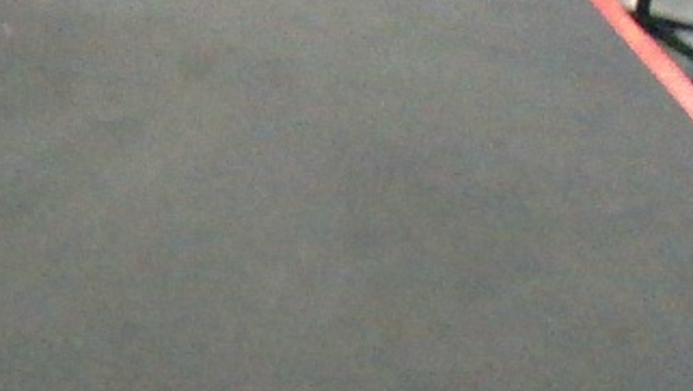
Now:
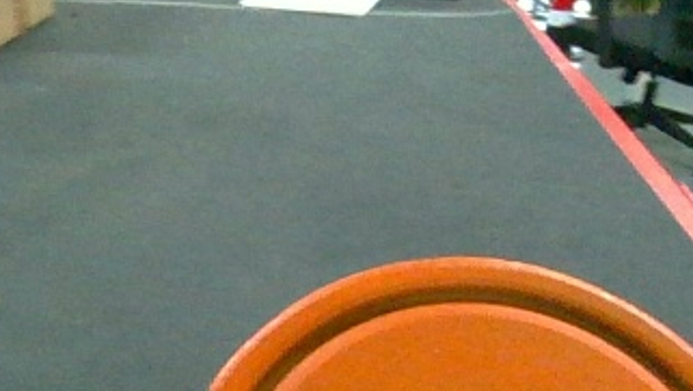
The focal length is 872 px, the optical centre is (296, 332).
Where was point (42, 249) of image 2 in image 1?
[26, 242]
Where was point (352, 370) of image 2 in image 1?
moved
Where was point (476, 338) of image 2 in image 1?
moved
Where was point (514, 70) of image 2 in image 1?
out of view
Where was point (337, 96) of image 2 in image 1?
[345, 30]
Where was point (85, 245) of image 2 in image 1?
[76, 234]
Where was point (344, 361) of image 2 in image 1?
moved
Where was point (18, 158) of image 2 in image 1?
out of view
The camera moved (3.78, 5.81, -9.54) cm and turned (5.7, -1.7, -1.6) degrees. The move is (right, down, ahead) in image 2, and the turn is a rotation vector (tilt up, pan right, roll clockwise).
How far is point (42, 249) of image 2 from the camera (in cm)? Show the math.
Match in image 1: (26, 242)
Lens distortion: small
Corrected for the turn = (26, 242) rotated by (-5.7, 1.7, 1.6) degrees = (57, 322)
Disparity in y = 322 - 249 = 73 px
Pixels from centre = 322 - 332 = -10 px
Depth = (focal length · move down - pixels from centre · move ahead) / disparity = (872 · 5.81 - (-10) · (-9.54)) / 73 = (5066.32 - 95.4) / 73 = 4970.92 / 73 = 68.1 cm
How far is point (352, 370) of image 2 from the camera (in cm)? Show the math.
Match in image 1: it moved, so can't triangulate
Depth ≈ 6.7 cm
